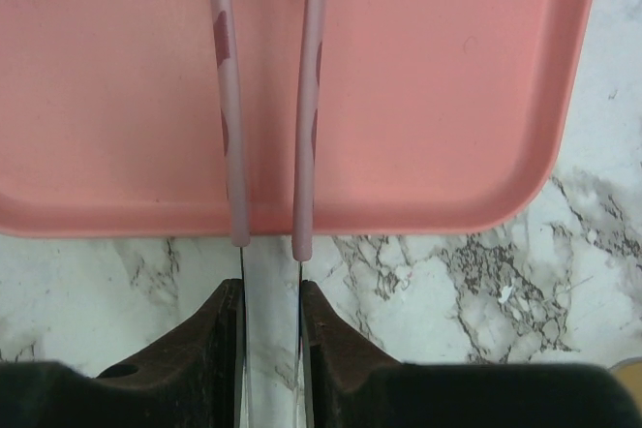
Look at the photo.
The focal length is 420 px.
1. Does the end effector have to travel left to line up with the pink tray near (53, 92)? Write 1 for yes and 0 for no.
1
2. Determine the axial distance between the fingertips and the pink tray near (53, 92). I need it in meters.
roughly 0.041 meters
